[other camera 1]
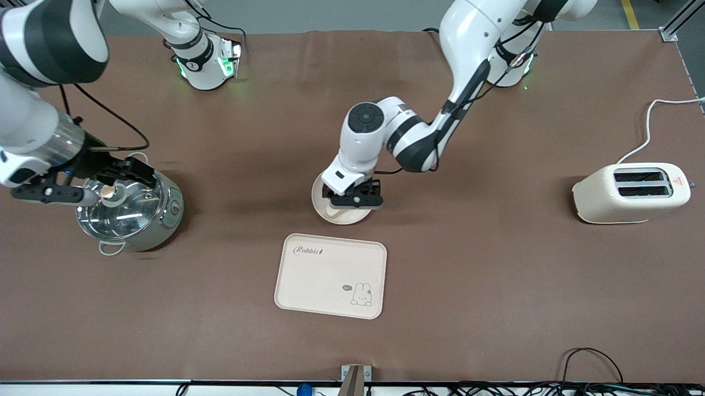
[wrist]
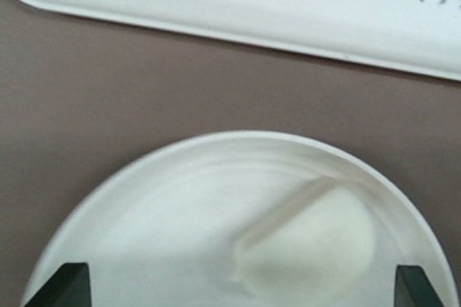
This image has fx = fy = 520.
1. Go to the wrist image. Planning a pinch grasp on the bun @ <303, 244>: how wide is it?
6.7 centimetres
